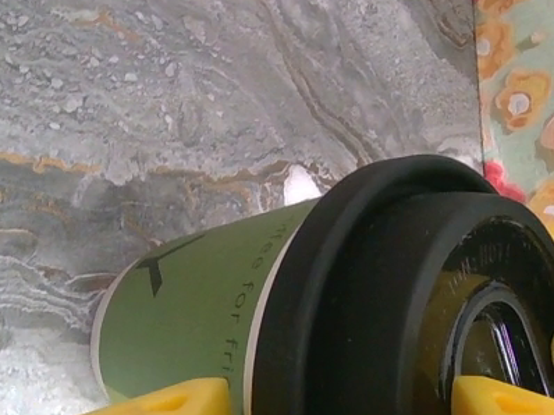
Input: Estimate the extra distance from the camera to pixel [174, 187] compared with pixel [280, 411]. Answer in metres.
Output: 0.115 m.
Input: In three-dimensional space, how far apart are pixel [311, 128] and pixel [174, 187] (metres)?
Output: 0.073 m.
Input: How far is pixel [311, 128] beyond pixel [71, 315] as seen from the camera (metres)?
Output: 0.071 m.
